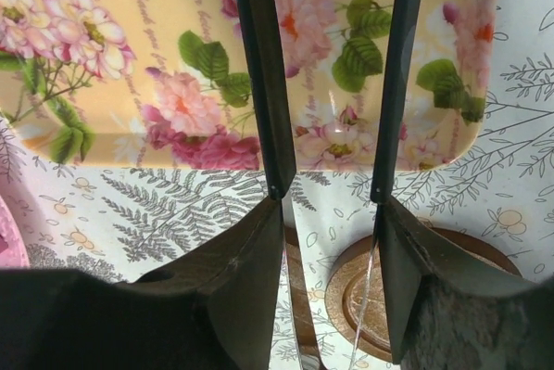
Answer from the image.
How far must you still advance to be level with the floral tray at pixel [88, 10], in mm? 65 mm.
Lateral offset, tool tip to the floral tray, in mm? 99 mm to the left.
